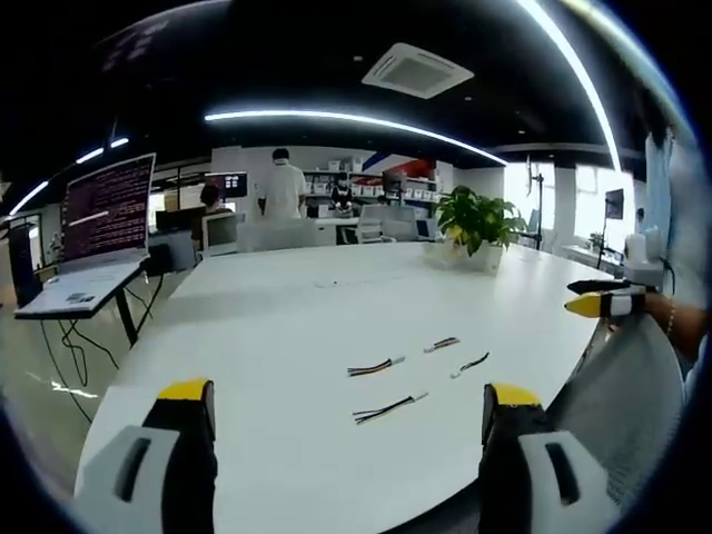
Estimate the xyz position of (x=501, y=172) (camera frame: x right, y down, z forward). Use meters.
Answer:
(4.123, -2.884, 5.102)

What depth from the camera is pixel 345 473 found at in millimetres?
162

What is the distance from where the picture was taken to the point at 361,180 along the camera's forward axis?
5.81 meters

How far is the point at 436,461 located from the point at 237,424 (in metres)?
0.22

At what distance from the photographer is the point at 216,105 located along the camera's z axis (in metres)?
2.64

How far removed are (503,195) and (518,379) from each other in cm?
662.8

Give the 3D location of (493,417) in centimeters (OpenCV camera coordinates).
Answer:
(5.6, 5.6, 6.8)

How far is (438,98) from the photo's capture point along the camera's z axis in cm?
276.2

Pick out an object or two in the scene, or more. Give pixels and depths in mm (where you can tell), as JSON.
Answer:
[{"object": "nearest-to-camera cable", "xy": [389, 409]}, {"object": "laptop", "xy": [106, 217]}, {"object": "potted plant", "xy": [481, 223], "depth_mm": 756}, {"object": "white desk", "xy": [334, 334], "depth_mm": 416}]

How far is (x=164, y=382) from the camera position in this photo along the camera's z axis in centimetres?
23.8

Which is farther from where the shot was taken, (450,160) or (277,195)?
(450,160)

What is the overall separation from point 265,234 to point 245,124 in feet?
14.51

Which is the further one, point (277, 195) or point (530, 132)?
point (530, 132)

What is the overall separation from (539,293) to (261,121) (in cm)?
530.0

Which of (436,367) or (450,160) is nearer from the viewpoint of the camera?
(436,367)

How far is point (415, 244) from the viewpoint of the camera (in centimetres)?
141.4

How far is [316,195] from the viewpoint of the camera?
538.2 centimetres

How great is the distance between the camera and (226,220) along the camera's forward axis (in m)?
1.80
